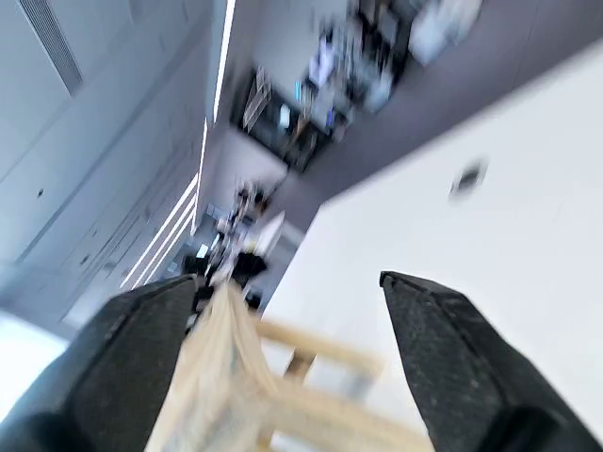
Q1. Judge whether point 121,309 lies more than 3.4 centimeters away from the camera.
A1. Yep

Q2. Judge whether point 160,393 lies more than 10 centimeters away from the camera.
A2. Nope

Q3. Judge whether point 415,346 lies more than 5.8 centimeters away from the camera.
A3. Yep

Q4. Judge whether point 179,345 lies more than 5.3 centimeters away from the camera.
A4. Yep

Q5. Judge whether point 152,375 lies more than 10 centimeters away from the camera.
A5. Nope

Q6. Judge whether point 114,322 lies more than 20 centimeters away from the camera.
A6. Nope

